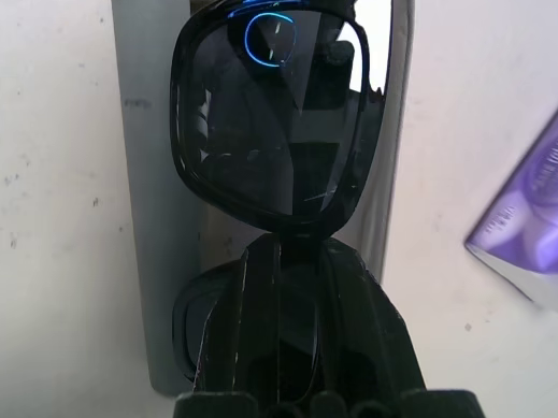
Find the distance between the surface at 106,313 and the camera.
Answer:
About 168 mm.
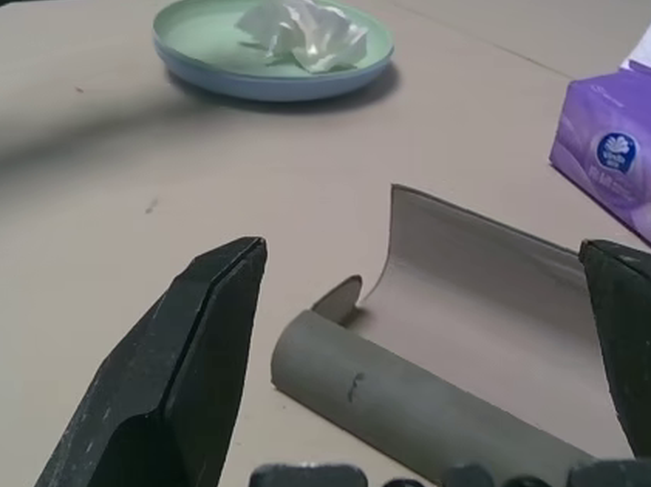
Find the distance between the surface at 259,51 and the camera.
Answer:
About 493 mm.
